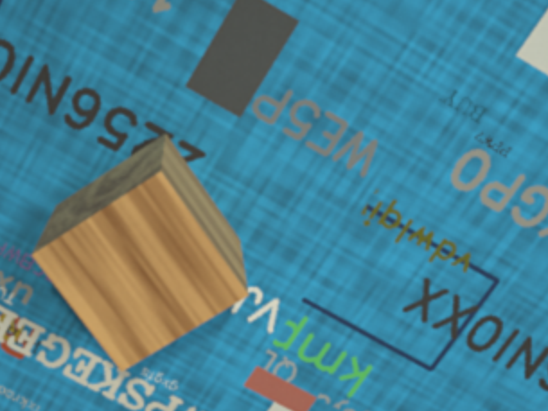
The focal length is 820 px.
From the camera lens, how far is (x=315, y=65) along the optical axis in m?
0.257

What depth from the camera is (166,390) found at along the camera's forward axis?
0.948ft

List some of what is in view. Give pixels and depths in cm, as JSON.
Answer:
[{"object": "cube", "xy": [142, 253], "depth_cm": 22.6}]

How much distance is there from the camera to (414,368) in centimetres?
29.5

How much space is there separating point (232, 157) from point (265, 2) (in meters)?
0.050

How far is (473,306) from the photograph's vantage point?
28.9cm

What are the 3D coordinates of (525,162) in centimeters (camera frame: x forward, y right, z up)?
(27.4, 7.9, 1.4)

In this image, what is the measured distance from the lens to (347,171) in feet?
0.884

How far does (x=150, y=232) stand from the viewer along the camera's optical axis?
0.224m

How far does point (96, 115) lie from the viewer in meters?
0.256

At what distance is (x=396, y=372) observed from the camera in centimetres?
29.4

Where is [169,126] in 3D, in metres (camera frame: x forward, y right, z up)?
(0.259, -0.033, 0.025)
